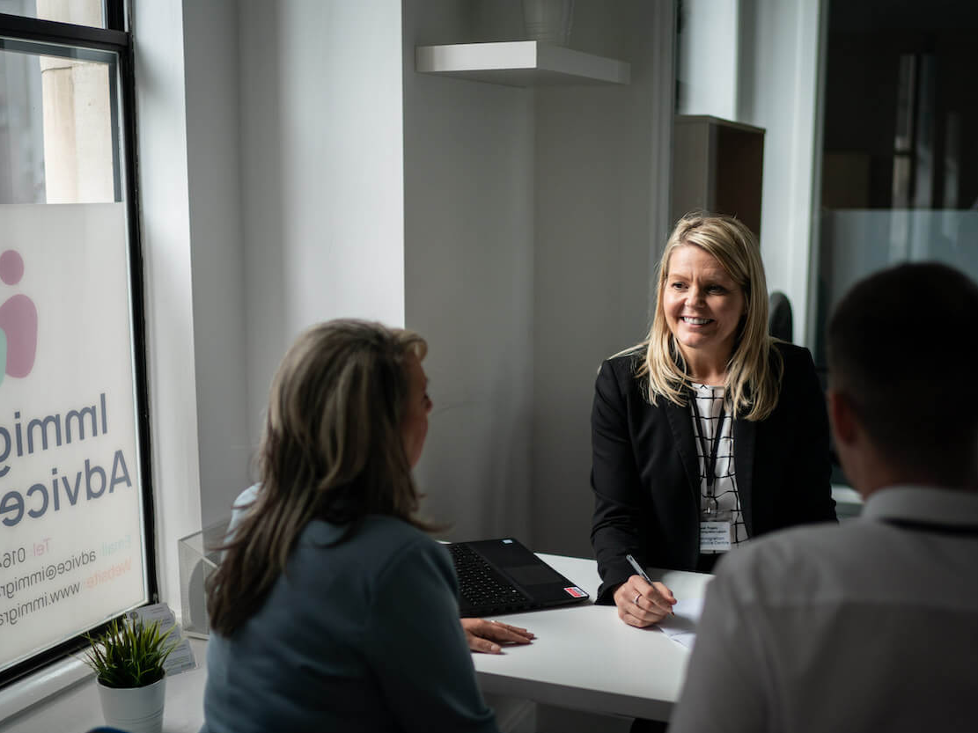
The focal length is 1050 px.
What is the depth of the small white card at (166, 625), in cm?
210.2
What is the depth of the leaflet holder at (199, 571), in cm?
233.6
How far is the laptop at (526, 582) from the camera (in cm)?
214.3
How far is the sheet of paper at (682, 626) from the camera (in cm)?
193.5
